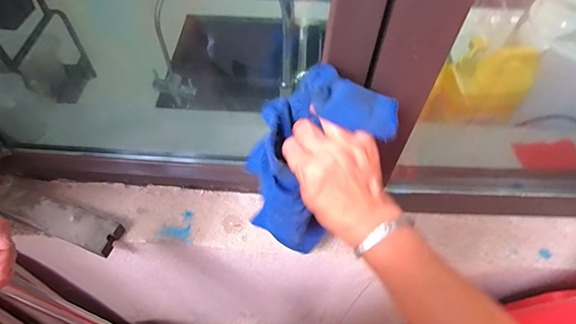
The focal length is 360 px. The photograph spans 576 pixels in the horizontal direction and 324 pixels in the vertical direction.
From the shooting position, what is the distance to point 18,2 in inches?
23.29

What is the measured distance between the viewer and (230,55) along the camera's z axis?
0.935m

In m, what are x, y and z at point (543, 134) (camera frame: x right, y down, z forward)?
(0.453, -0.048, 0.669)

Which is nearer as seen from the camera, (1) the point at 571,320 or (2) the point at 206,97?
(1) the point at 571,320

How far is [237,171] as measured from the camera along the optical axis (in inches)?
23.97

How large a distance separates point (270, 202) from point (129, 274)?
45.3 centimetres

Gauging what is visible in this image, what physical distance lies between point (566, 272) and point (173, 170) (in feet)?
2.065

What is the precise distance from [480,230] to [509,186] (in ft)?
0.262

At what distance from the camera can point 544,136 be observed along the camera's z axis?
66.5 cm

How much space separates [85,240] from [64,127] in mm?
276

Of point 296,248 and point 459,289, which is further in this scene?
point 296,248

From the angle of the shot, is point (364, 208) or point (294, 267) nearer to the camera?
point (364, 208)

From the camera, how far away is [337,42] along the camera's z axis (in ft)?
1.217

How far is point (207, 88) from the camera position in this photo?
96.8 centimetres

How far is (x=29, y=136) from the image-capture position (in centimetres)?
61.2

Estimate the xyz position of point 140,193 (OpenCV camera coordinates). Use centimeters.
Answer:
(-24.9, 5.4, 60.3)

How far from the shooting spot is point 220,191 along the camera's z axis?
61.4 cm

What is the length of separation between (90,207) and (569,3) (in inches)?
37.07

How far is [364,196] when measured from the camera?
330mm

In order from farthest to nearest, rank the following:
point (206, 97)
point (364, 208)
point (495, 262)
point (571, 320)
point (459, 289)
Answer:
1. point (206, 97)
2. point (495, 262)
3. point (571, 320)
4. point (364, 208)
5. point (459, 289)

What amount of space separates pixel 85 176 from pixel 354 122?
19.60 inches

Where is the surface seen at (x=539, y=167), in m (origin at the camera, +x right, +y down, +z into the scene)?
(0.406, 0.009, 0.608)

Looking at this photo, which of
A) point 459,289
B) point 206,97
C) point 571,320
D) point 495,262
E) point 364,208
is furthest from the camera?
point 206,97
